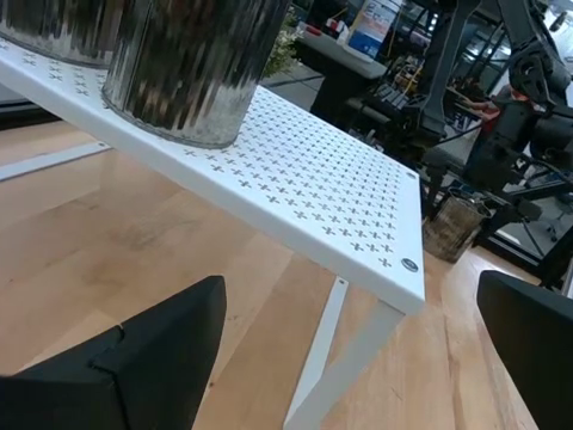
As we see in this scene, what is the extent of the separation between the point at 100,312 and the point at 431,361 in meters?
0.295

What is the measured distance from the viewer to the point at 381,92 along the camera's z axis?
104.2 cm

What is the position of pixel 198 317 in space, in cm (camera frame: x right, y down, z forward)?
(-2.0, 2.3, 8.9)

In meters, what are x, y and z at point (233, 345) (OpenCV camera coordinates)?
(-0.039, 0.098, 0.291)

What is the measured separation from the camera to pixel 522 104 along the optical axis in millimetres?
517

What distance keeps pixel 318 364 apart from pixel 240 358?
0.211 feet

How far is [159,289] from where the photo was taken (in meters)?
0.309

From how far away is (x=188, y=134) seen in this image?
0.671 feet

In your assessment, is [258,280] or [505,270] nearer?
[258,280]

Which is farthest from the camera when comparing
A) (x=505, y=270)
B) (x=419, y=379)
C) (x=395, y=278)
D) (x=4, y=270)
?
(x=505, y=270)

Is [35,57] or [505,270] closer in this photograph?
[35,57]

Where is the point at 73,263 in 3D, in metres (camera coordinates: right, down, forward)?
(-0.158, 0.036, 0.298)

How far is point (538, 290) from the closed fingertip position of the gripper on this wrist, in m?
0.047

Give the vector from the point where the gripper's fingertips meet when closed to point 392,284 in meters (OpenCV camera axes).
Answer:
(0.032, 0.013, 0.071)

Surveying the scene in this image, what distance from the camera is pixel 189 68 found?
18.7 cm

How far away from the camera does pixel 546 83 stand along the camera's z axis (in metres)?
0.495

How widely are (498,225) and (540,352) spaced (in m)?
0.534

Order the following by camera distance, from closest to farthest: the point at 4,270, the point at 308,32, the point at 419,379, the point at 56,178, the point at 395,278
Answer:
1. the point at 395,278
2. the point at 4,270
3. the point at 419,379
4. the point at 56,178
5. the point at 308,32

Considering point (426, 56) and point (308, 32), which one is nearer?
point (426, 56)

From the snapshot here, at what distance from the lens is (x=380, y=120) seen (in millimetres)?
1020

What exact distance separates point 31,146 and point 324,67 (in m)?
0.836

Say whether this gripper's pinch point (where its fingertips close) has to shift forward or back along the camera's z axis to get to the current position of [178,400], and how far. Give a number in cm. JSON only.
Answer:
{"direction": "back", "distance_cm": 2.8}

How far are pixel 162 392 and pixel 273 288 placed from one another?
0.961 ft

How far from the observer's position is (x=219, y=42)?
18.3cm

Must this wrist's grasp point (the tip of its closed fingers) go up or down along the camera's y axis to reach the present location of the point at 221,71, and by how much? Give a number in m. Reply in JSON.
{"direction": "up", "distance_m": 0.090}

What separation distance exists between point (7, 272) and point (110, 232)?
0.084 meters

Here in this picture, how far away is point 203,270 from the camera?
1.139ft
